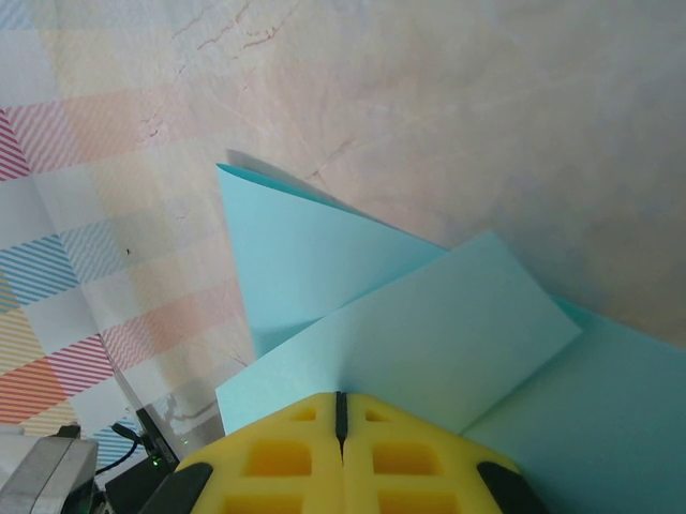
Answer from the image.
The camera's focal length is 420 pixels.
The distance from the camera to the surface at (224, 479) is 60 mm.
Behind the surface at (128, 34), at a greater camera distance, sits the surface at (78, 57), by 45 mm.
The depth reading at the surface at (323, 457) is 65 mm.
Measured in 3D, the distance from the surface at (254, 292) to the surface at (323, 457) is 55 mm.
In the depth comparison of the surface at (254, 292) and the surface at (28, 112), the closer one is the surface at (254, 292).
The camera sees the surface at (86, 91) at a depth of 172 mm.
